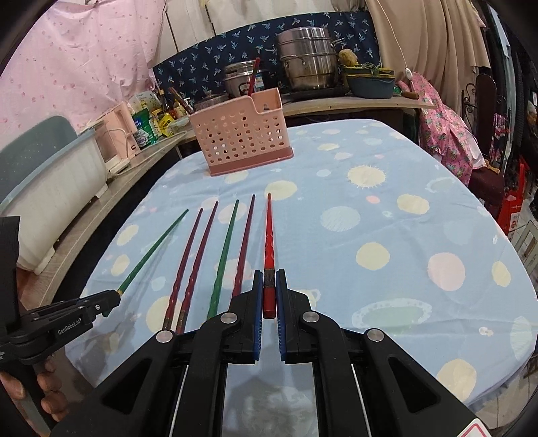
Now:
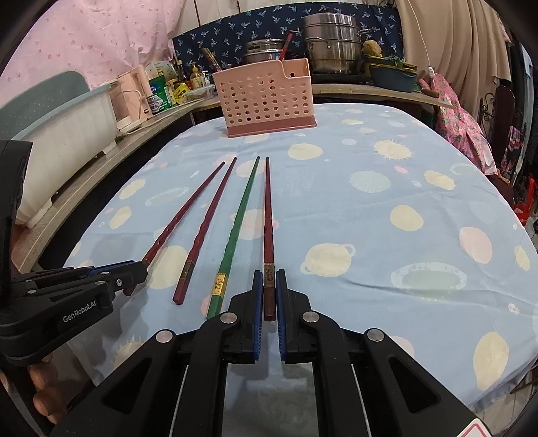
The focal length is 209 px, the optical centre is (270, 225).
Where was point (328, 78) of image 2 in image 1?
[307, 95]
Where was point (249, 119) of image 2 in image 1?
[228, 158]
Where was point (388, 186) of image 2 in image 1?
[358, 222]
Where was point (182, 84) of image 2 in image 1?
[166, 114]
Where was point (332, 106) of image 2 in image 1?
[310, 128]
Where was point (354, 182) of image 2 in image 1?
[325, 221]
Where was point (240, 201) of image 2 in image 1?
[221, 250]
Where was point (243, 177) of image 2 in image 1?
[224, 224]
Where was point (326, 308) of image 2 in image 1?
hidden
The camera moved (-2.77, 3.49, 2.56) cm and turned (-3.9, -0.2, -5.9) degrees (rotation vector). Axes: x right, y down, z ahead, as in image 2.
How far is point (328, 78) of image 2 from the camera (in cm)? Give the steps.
Match in image 1: (307, 95)
Lens distortion: too large to triangulate
Depth by eye ≈ 73.3 cm
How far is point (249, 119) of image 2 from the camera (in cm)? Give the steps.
Match in image 1: (228, 158)
Lens distortion: too large to triangulate
Depth by eye ≈ 37.9 cm
